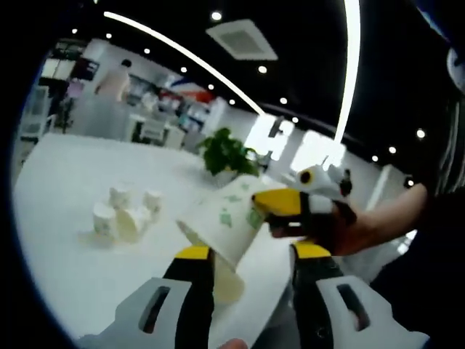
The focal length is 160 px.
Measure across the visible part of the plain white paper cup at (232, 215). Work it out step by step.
True span ≈ 5.3 cm
Opposite edges: (205, 197), (257, 232)
Apparent span = √((257 - 205)² + (232 - 197)²) = 63 px
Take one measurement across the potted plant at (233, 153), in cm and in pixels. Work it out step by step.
True span ≈ 27.2 cm
Opposite edges: (205, 164), (250, 148)
Apparent span = √((250 - 205)² + (164 - 148)²) = 48 px
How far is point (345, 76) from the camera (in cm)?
190.3
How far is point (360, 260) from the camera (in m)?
0.923
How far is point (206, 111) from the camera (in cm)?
579.4
